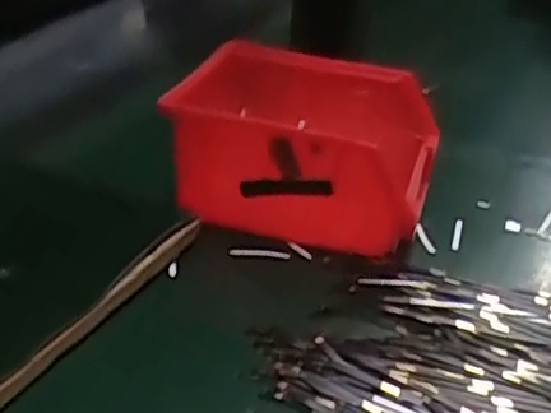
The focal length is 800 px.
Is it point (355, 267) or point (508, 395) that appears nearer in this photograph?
point (508, 395)

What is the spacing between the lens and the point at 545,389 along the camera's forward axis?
351mm

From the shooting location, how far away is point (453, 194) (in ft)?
1.605

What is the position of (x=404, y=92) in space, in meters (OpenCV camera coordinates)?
(0.078, -0.068, 0.478)

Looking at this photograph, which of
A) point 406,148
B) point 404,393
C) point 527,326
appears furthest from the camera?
point 406,148

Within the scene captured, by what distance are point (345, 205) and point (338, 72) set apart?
0.324 ft

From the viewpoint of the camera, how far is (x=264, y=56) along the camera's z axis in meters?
0.482

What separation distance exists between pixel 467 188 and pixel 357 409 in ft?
0.703

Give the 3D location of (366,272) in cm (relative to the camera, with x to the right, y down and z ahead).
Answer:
(4.8, 3.4, 41.9)

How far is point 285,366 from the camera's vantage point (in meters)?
0.353

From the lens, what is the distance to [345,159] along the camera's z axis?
396 millimetres

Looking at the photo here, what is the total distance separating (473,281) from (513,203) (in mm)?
90

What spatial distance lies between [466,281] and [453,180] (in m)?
0.102

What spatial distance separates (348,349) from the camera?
362 millimetres

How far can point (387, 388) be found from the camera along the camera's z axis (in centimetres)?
34.2

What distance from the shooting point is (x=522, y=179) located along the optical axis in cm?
51.9

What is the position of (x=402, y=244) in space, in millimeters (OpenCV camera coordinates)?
(67, 20, 422)

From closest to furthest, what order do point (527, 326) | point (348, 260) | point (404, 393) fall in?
1. point (404, 393)
2. point (527, 326)
3. point (348, 260)

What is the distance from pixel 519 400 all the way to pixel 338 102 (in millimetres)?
215

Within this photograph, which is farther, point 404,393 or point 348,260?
point 348,260

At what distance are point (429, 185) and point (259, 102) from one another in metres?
0.119

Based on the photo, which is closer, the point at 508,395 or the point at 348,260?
the point at 508,395

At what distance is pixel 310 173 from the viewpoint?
0.415 metres
